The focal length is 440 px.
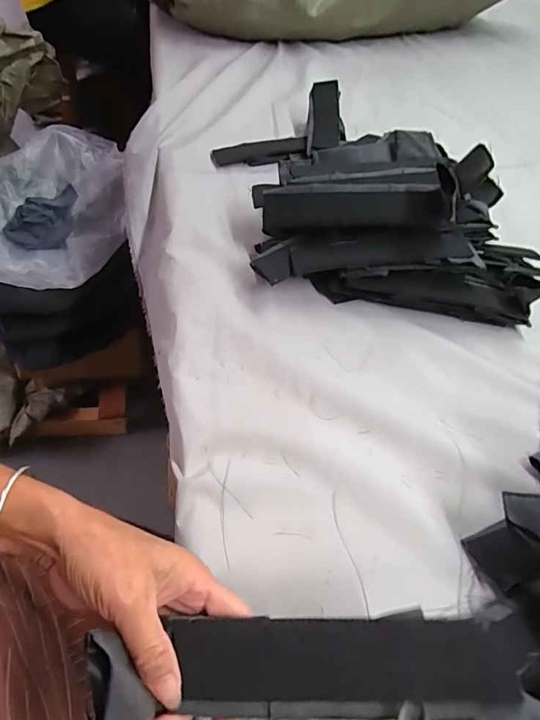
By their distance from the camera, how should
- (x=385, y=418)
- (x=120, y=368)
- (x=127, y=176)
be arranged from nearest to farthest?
(x=385, y=418) < (x=127, y=176) < (x=120, y=368)

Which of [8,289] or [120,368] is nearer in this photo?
[8,289]

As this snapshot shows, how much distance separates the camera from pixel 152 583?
0.246 meters

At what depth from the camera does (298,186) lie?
49.1 centimetres

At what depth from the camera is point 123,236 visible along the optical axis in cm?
87.3

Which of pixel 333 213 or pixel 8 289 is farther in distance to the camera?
pixel 8 289

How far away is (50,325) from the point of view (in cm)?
77.8

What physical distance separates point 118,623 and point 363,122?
80.4 centimetres

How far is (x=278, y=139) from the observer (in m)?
0.691

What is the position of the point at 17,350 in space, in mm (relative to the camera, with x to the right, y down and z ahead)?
(-499, -22, 788)

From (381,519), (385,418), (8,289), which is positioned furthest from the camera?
(8,289)

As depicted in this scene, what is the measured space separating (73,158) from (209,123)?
377 millimetres

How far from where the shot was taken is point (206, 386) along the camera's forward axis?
43.2cm

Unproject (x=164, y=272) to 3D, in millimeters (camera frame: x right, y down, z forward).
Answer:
(-133, -108, 513)

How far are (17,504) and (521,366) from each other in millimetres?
484

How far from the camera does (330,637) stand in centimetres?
26.8

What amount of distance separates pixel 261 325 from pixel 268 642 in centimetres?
29.5

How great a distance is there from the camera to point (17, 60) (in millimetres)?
875

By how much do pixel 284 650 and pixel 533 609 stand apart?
200 millimetres

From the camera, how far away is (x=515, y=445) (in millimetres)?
450

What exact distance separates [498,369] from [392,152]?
28.7 centimetres

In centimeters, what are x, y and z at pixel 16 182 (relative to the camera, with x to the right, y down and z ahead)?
(-55.4, -38.6, 85.4)

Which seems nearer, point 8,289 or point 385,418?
point 385,418
